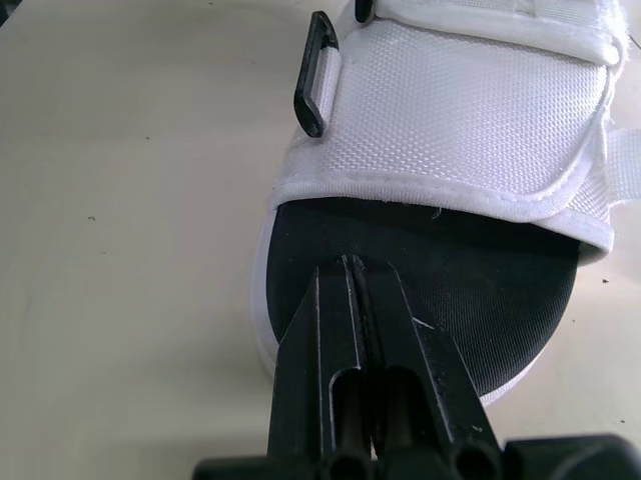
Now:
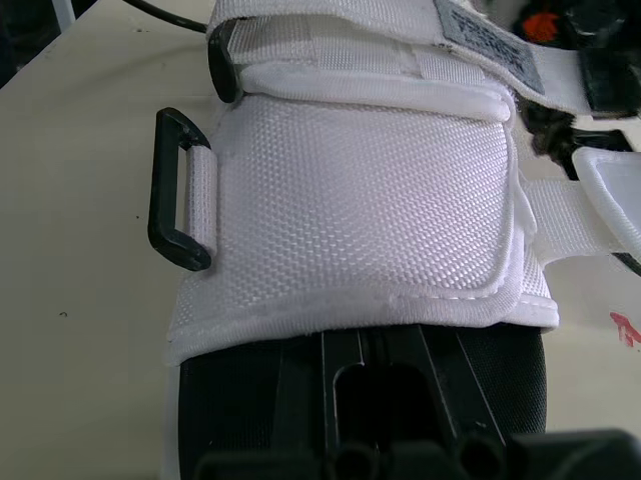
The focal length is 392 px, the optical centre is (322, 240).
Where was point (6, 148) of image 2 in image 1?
[28, 84]
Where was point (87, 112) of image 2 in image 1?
[99, 49]
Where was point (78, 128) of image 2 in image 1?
[93, 64]
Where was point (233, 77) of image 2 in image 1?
moved
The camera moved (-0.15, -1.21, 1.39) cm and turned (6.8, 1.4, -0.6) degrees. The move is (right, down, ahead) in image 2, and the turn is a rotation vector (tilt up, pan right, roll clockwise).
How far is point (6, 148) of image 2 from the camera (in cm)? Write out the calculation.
Match in image 1: (28, 84)
Lens distortion: small
Without the rotation = (28, 84) rotated by (-6.8, -1.4, 0.6) degrees = (26, 130)
Disparity in x = 26 - 6 = 20 px
Pixels from centre = 26 - 322 = -296 px
Depth = (focal length × move right - pixels from centre × move ahead) / disparity = (392 × (-0.15) - (-296) × 1.39) / 20 = (-58.8 - (-411.44)) / 20 = 352.64 / 20 = 17.6 cm
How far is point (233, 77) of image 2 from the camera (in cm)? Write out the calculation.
Match in image 1: it moved, so can't triangulate
Depth ≈ 9.7 cm
